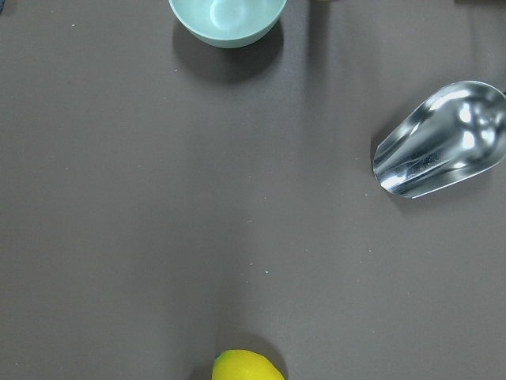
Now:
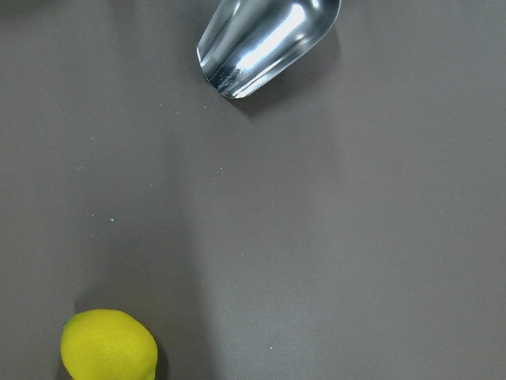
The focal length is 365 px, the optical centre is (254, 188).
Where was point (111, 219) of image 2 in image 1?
[266, 271]
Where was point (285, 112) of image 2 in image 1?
[433, 218]
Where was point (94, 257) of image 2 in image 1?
[243, 301]
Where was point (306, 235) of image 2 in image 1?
[431, 329]
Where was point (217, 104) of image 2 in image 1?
[376, 196]
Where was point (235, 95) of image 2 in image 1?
[399, 194]
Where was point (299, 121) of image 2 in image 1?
[444, 228]
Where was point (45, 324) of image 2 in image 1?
[186, 349]
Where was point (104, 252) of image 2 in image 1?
[253, 299]
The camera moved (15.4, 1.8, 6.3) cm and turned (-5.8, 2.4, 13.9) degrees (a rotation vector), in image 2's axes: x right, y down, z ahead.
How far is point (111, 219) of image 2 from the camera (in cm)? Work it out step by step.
Same point in image 1: (266, 271)
Lens distortion: small
Corrected for the turn = (266, 271) rotated by (5.8, -2.4, -13.9) degrees = (266, 230)
Disparity in x = 266 - 111 = 155 px
Pixels from centre = 266 - 254 = 12 px
Depth = (focal length × move right - pixels from centre × move ahead) / disparity = (365 × 15.4 - 12 × 6.3) / 155 = (5621 - 75.6) / 155 = 5545.4 / 155 = 35.8 cm
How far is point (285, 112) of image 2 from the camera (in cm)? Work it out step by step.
Same point in image 1: (433, 218)
Lens distortion: small
Corrected for the turn = (433, 218) rotated by (5.8, -2.4, -13.9) degrees = (412, 140)
Disparity in x = 412 - 285 = 127 px
Pixels from centre = 412 - 254 = 158 px
Depth = (focal length × move right - pixels from centre × move ahead) / disparity = (365 × 15.4 - 158 × 6.3) / 127 = (5621 - 995.4) / 127 = 4625.6 / 127 = 36.4 cm
